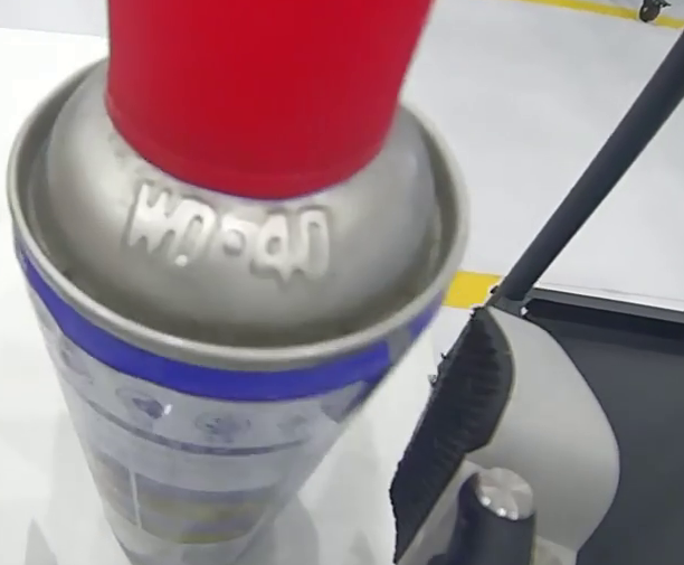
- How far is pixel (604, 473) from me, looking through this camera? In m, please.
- The range from the camera to pixel (604, 473) is 0.09 m.
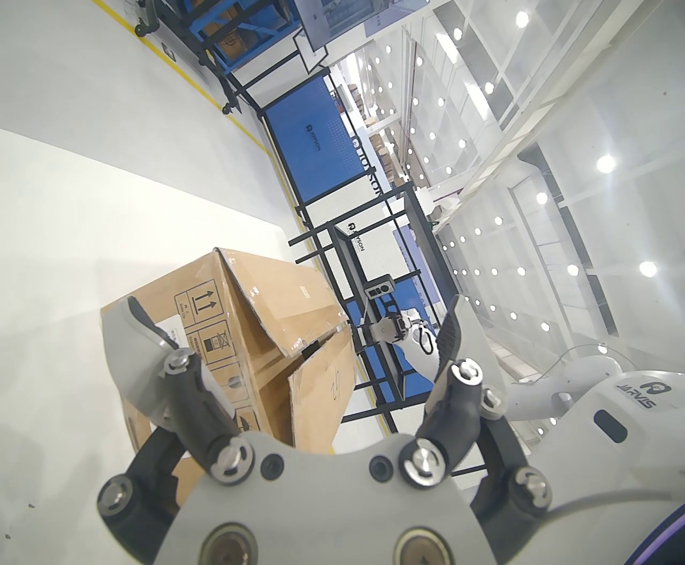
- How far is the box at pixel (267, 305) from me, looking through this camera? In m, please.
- The range from the camera to the box at pixel (267, 305) is 0.24 m.
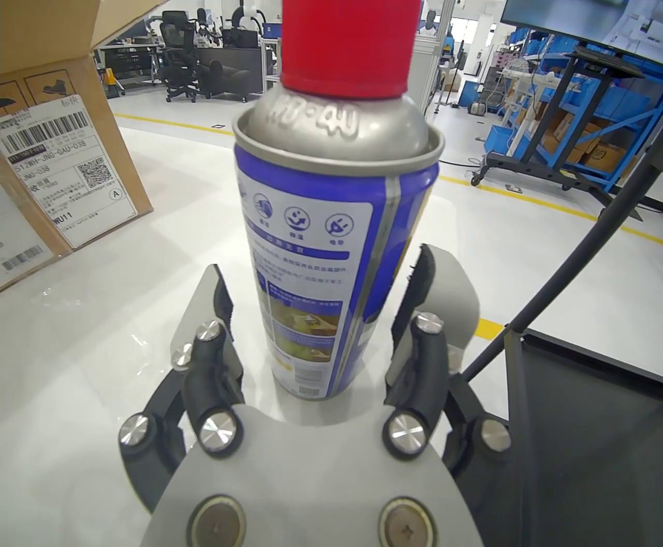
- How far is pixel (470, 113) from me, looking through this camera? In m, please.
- The range from the camera to pixel (470, 113) is 4.86 m.
